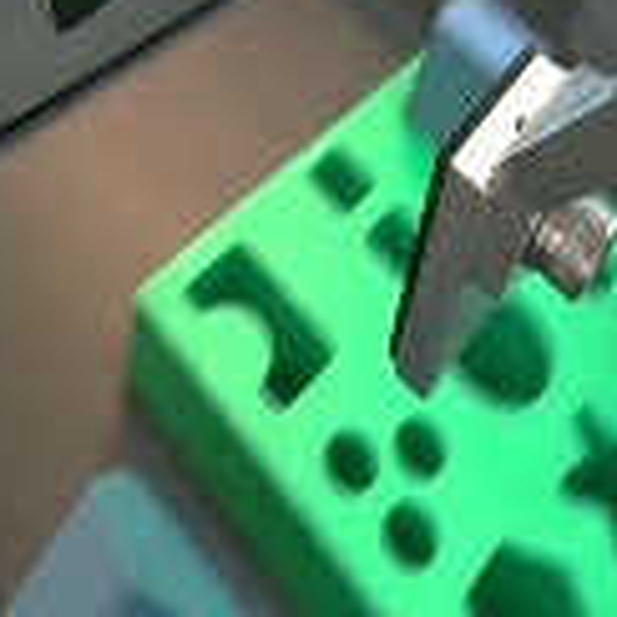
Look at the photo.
For the surface at (103,194) and the surface at (184,361), which is farther from the camera?
[a] the surface at (184,361)
[b] the surface at (103,194)
Answer: b
What's the z-distance of the surface at (482,179) from the camera?
[a] 112 millimeters
[b] 68 millimeters
Answer: a
Find the real distance, not the image one, between the surface at (103,194) and the surface at (88,199).
Answer: 9 millimeters
Measure the straight-line distance from the surface at (609,472) to the surface at (326,214).
[a] 497 millimeters
[b] 282 millimeters
[c] 160 millimeters
[d] 878 millimeters
Answer: c
From this vantage point, how far off is the surface at (88,199)?
[a] 421 millimeters
[b] 282 millimeters
Answer: a
